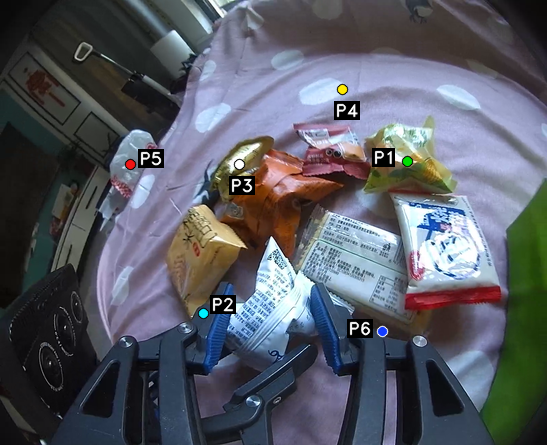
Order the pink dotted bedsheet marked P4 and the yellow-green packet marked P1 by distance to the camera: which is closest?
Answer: yellow-green packet
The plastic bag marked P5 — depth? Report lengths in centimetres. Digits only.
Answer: 60.8
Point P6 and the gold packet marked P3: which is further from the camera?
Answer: gold packet marked P3
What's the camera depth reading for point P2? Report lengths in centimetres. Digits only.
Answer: 9.0
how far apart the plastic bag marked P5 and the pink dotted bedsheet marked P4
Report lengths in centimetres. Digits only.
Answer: 71.9
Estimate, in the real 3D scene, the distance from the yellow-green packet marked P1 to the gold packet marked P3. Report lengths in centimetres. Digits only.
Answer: 14.0
